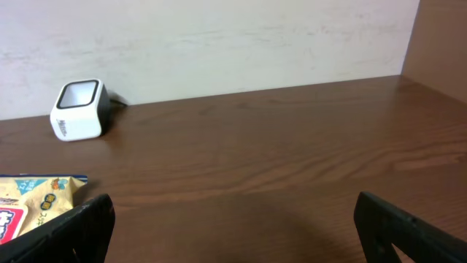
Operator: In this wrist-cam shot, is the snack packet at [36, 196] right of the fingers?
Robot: Nope
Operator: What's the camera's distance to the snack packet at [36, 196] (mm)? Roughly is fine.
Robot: 282 mm
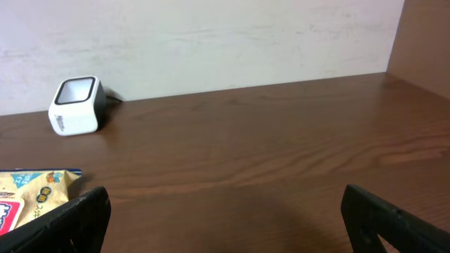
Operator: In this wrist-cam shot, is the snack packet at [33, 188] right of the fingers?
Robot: Nope
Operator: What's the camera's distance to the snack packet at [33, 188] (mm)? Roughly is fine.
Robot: 280 mm
